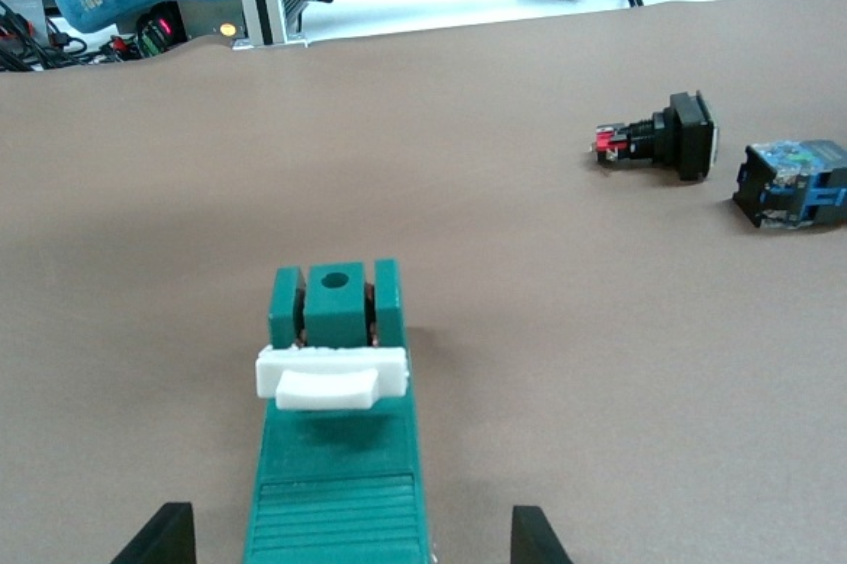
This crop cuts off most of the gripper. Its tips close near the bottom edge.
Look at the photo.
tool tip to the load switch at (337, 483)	0.034 metres.
